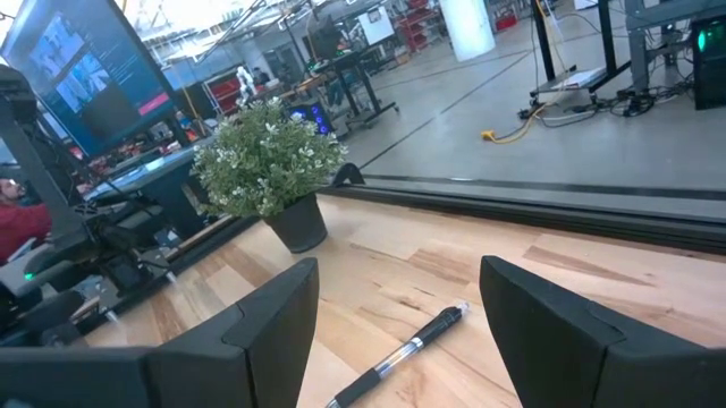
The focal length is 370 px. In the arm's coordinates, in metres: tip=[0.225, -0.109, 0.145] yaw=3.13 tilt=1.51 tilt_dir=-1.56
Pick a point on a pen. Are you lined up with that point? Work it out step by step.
Pen: at (403, 354)
Where the gripper would land if lowered vertically: below the image
Offset right in the image ≈ -0.039 m
Offset up in the image ≈ 0.129 m
Image right, in the arm's axes = (cos(yaw), sin(yaw)) = (cos(3.13), sin(3.13)) = (-1.000, 0.012)
Image up, in the arm's axes = (-sin(yaw), cos(yaw)) = (-0.012, -1.000)
Move = offset right × image right + offset up × image up = -0.039 × (-1.000, 0.012) + 0.129 × (-0.012, -1.000) = (0.037, -0.129) m
Target = tip + move = (0.225, -0.109) + (0.037, -0.129) = (0.262, -0.238) m
Distance to move = √(0.037² + (-0.129)²) = 0.134 m
Lined up (within 0.02 m)? 0.134 ≥ 0.02, so no
